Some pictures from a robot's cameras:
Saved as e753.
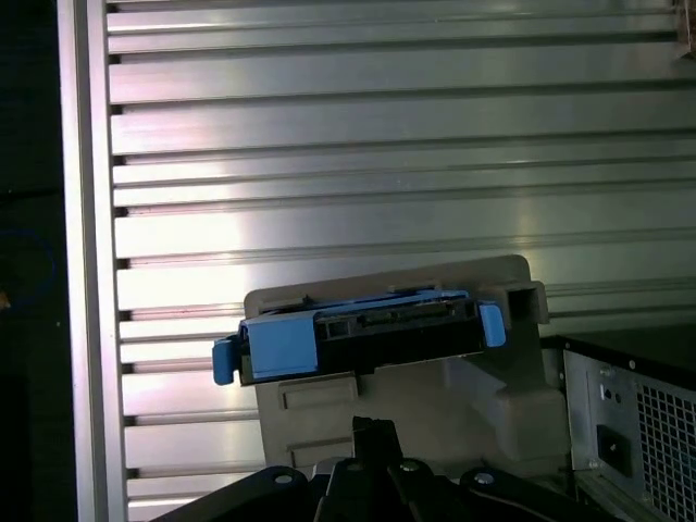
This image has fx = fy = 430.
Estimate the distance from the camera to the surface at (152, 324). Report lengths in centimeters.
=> 32.6 cm
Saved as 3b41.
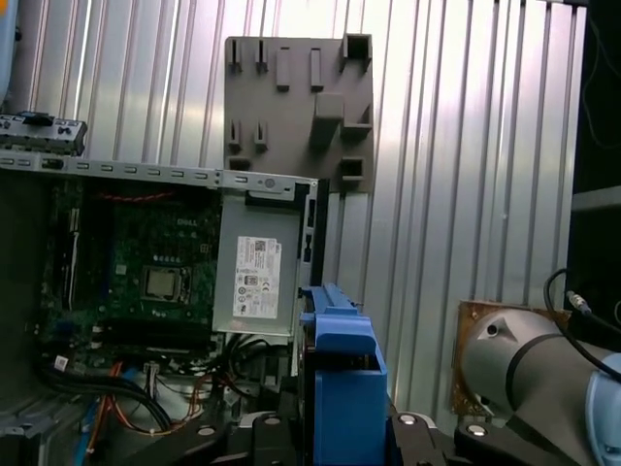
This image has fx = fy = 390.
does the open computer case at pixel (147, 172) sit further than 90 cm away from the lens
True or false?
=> False
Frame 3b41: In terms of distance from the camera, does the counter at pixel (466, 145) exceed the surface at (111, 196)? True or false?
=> True
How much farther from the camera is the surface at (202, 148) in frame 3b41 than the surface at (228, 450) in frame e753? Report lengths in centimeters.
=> 20.9 cm
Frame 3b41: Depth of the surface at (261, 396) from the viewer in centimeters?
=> 49.3 cm
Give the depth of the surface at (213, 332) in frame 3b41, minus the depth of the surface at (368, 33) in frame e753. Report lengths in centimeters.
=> 15.9 cm
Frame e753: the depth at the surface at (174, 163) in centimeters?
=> 33.0 cm
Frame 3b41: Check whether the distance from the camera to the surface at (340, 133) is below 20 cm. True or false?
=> False
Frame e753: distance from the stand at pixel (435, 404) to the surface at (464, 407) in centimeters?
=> 2.3 cm
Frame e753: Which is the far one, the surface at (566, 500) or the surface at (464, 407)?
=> The surface at (464, 407)
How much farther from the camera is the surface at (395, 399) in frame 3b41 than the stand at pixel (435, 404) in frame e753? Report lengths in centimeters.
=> 21.1 cm
